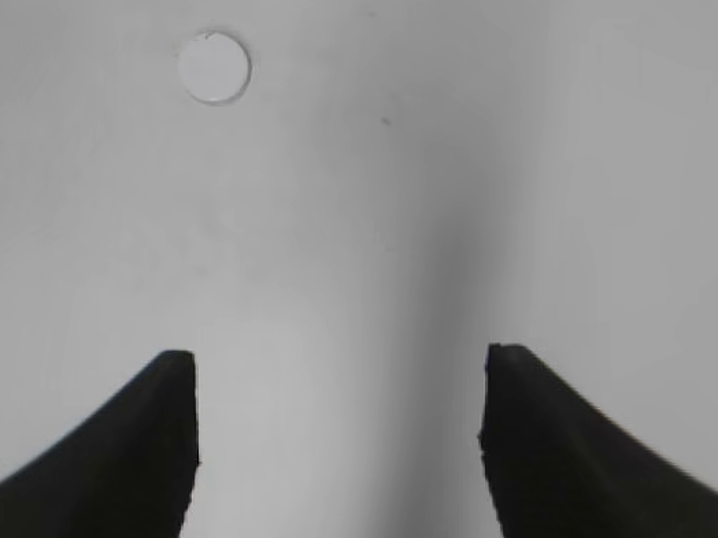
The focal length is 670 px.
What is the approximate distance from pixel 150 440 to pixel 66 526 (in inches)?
0.95

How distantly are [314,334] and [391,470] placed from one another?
0.091m

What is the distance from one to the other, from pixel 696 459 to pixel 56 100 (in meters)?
0.425

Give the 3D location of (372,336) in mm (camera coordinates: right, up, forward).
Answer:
(8, -39, 392)

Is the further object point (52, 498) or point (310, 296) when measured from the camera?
point (310, 296)

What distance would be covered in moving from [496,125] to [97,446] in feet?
1.136

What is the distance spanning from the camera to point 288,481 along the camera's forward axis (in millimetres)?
391

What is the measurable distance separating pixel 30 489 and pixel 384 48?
35.2 cm

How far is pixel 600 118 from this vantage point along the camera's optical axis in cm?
39.8

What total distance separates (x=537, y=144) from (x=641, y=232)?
8.1 cm

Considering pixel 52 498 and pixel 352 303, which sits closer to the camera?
pixel 52 498

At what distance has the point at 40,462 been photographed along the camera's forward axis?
83 mm

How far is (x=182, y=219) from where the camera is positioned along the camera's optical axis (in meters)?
0.384

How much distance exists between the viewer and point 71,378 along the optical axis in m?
0.381

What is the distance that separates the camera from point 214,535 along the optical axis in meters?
0.389

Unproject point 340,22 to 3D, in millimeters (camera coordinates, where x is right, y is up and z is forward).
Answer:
(-11, 143, 388)

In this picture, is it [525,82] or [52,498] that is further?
[525,82]

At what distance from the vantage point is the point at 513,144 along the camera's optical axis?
395 millimetres

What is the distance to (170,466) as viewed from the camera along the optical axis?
102 mm

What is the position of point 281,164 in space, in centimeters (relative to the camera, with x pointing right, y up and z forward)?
(-4.5, 6.0, 38.7)

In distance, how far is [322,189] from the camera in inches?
15.30
